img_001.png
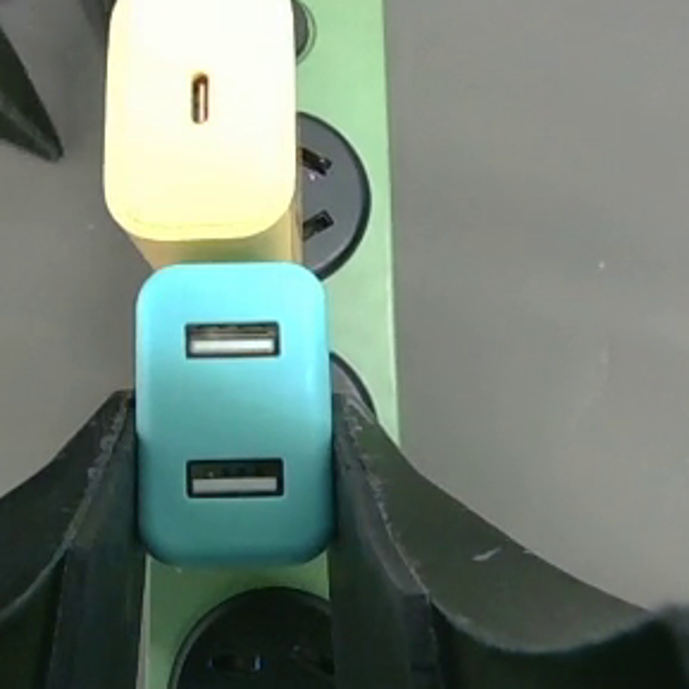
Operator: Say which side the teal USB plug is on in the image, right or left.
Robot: left
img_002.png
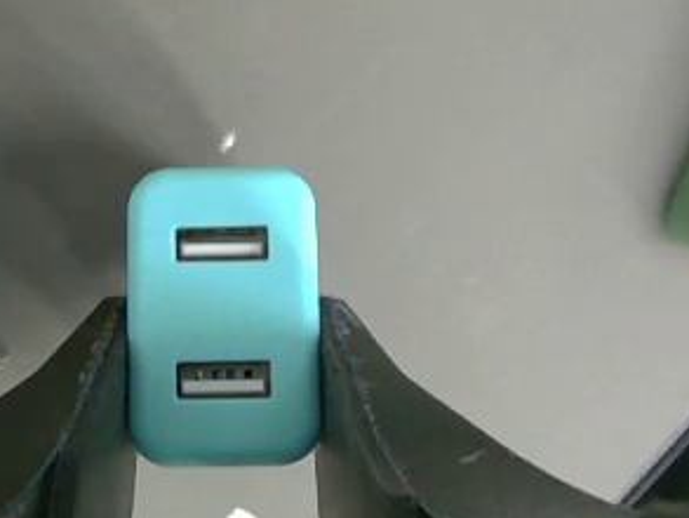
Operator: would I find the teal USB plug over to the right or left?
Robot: left
